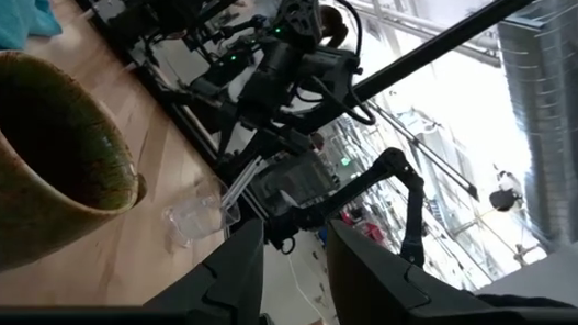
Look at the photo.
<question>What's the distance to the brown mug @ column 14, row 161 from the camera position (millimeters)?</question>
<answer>approximately 139 millimeters</answer>
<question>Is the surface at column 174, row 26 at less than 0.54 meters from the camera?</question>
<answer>nope</answer>
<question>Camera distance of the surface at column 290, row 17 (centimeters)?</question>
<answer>approximately 58 centimeters</answer>
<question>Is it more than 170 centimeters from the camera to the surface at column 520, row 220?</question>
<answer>yep</answer>
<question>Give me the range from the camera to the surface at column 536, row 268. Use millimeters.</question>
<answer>approximately 3306 millimeters</answer>
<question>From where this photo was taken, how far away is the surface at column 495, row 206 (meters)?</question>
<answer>approximately 4.16 meters</answer>
